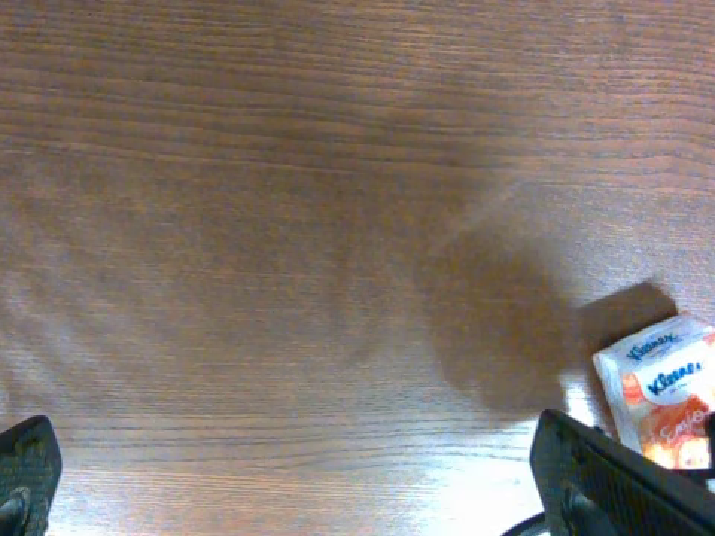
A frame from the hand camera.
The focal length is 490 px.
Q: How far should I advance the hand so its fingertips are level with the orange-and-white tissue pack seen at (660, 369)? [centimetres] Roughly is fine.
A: 11 cm
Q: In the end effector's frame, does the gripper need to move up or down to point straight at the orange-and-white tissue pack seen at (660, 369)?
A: down
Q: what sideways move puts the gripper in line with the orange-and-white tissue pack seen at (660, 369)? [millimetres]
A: 174 mm right
